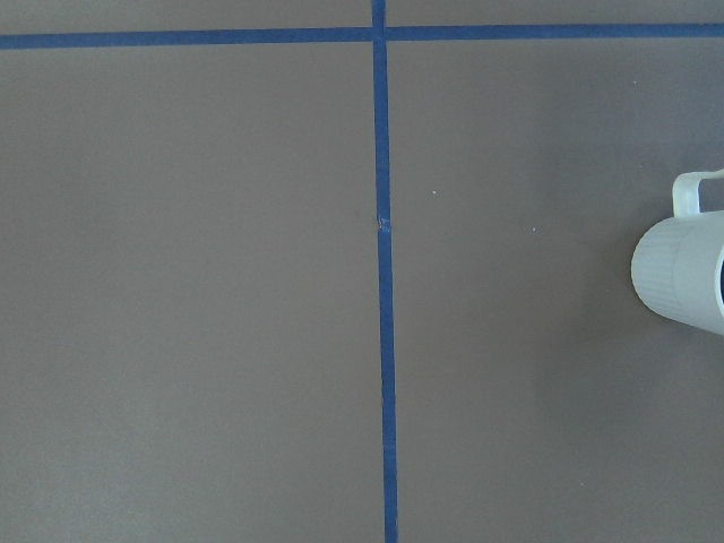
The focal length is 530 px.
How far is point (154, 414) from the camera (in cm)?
38.6
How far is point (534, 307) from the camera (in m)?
0.389
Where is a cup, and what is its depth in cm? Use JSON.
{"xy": [677, 259], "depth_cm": 33.6}
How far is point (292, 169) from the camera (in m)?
0.378
